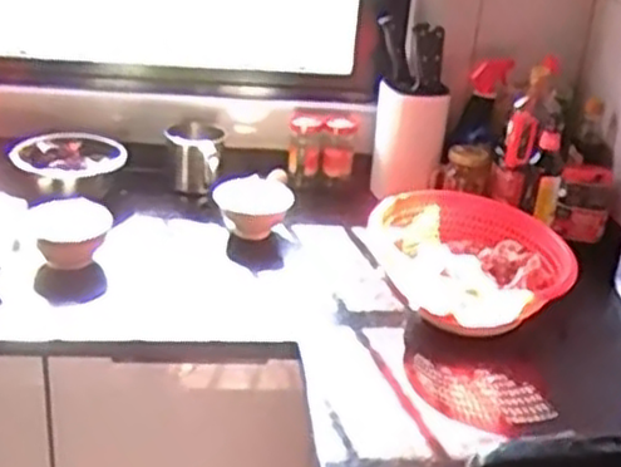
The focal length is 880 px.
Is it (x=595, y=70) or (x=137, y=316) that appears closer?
(x=137, y=316)

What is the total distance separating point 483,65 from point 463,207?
369 millimetres

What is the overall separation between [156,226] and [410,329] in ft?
1.65

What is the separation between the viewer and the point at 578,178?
1.56 metres

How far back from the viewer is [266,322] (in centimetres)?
155.9

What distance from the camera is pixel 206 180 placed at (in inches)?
65.95

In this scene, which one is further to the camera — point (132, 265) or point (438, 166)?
point (438, 166)

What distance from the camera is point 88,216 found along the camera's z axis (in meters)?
1.46

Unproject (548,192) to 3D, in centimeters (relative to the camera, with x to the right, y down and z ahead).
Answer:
(41.4, -7.1, 152.6)

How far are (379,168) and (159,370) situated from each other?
103.6 centimetres

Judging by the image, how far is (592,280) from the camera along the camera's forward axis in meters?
1.58

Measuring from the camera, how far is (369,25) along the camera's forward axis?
5.600 ft

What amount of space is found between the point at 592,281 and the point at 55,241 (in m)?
0.93

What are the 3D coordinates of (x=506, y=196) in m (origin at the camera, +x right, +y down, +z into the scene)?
(0.359, -0.068, 1.612)

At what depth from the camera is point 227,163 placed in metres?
1.69

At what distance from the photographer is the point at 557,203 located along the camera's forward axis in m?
1.56

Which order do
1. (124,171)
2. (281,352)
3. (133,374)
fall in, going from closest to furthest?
(281,352) → (124,171) → (133,374)

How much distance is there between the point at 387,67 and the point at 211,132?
377mm

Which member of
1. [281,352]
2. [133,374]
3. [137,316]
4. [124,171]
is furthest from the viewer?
[133,374]

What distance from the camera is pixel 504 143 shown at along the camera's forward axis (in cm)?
160.5

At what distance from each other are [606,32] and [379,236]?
0.65 meters

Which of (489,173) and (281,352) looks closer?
(281,352)

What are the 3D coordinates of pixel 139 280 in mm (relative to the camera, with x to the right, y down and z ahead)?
(-283, 78, 1479)
